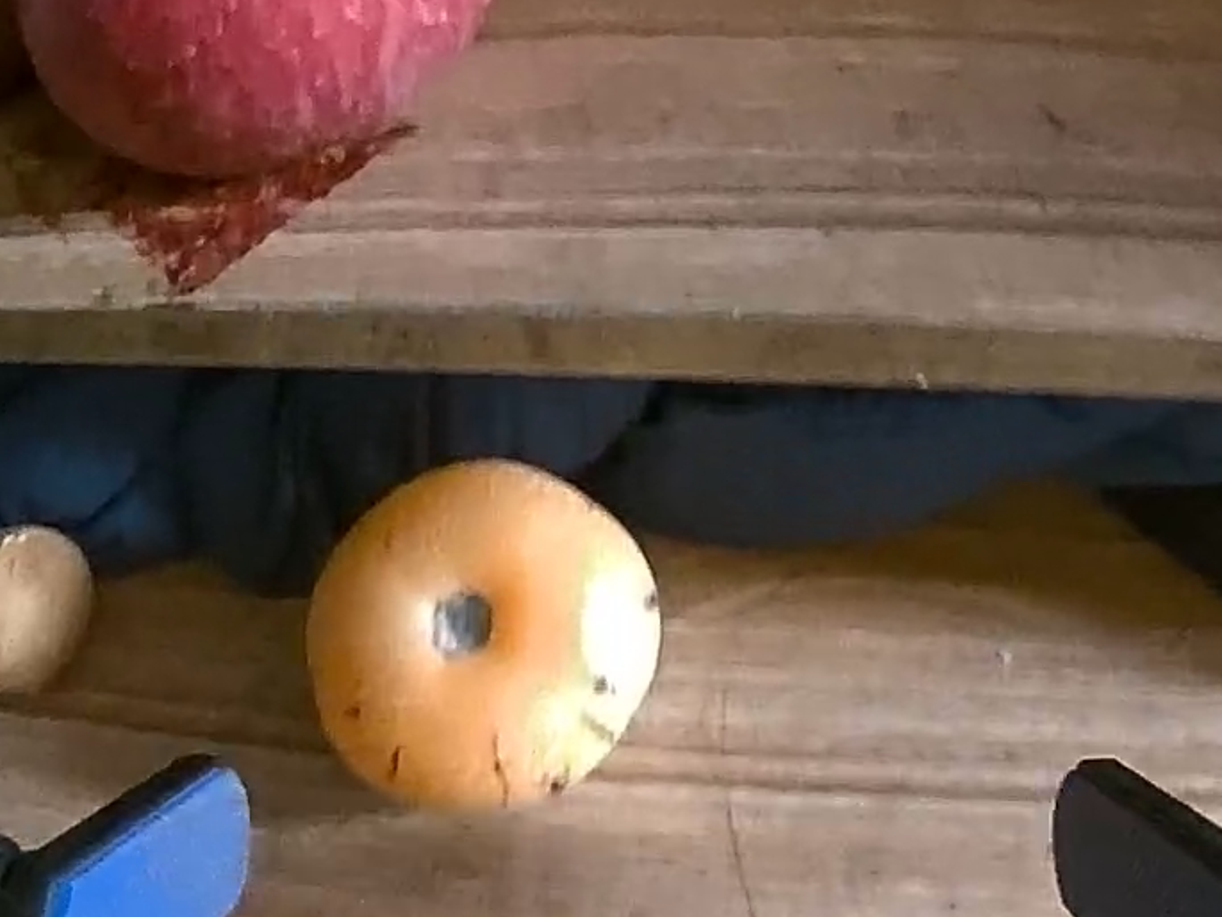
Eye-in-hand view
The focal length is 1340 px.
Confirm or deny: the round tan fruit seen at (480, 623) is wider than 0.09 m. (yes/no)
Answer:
No.
